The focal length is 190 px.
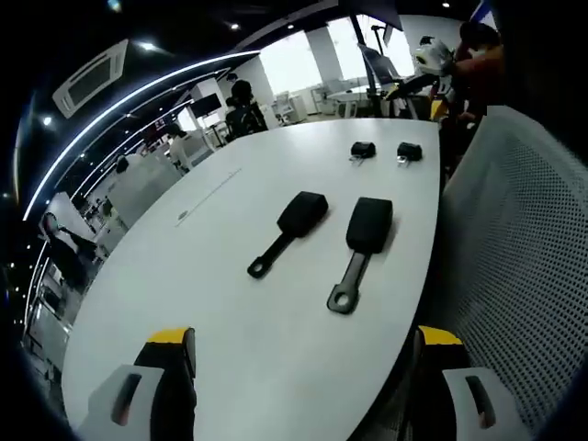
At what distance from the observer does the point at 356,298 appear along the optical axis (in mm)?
198

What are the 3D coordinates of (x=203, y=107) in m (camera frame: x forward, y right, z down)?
(2.627, -1.768, -2.227)

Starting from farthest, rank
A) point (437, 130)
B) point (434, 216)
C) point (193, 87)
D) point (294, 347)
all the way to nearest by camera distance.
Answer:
1. point (193, 87)
2. point (437, 130)
3. point (434, 216)
4. point (294, 347)

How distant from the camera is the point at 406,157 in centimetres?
35.1

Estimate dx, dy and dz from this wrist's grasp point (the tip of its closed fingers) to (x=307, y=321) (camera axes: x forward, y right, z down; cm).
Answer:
(8.4, 0.2, 3.9)

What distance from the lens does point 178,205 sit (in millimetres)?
567

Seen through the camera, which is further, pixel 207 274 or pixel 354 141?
pixel 354 141

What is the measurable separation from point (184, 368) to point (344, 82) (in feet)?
10.476

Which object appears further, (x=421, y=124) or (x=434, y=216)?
(x=421, y=124)

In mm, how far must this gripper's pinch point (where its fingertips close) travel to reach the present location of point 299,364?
93

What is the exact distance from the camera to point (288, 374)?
0.531 ft

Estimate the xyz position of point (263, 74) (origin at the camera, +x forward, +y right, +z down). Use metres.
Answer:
(3.540, -0.960, -3.855)

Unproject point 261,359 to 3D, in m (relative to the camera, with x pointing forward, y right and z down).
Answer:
(0.180, -0.046, 0.141)

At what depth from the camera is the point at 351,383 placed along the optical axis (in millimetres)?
139

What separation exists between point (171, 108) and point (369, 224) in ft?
20.806

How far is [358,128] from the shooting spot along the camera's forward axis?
1.813 ft

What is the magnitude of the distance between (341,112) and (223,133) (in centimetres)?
235.6

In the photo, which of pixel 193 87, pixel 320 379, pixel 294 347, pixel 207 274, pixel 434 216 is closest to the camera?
pixel 320 379

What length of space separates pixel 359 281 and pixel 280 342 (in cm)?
11.3

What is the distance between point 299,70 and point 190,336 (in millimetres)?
4740

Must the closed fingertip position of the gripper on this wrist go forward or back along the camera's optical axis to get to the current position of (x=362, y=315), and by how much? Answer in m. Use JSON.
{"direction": "forward", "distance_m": 0.070}

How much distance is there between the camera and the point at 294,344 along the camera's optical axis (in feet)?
0.605

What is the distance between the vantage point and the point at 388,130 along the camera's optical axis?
49.2 centimetres

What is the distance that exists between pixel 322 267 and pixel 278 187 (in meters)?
0.236

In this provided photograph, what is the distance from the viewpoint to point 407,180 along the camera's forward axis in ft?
1.010

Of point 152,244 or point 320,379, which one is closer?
point 320,379

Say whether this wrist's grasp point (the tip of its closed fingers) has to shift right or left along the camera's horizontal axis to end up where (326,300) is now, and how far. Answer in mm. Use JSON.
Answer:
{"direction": "right", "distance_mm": 24}
